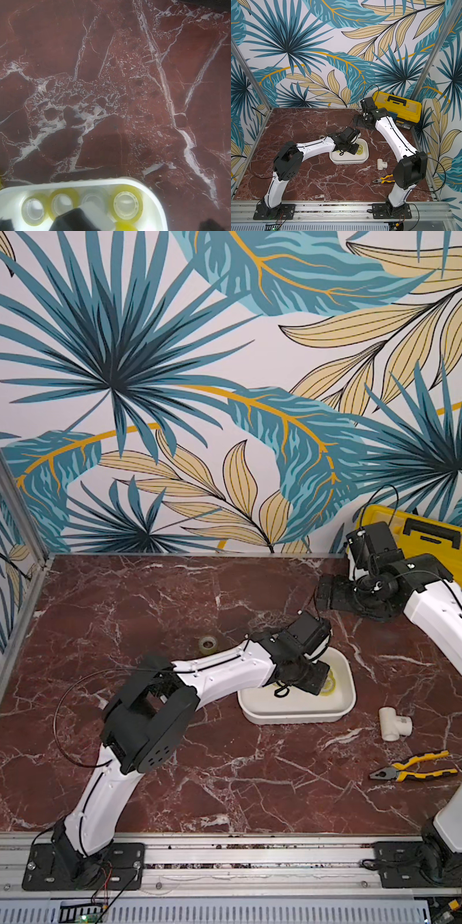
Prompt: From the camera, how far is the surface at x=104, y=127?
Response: 12.2 inches

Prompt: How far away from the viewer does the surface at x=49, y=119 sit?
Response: 12.7 inches

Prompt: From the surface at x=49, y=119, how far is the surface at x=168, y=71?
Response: 8.0 inches

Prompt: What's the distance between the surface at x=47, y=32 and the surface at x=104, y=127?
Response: 7.2 inches

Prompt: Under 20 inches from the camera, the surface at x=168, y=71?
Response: Yes

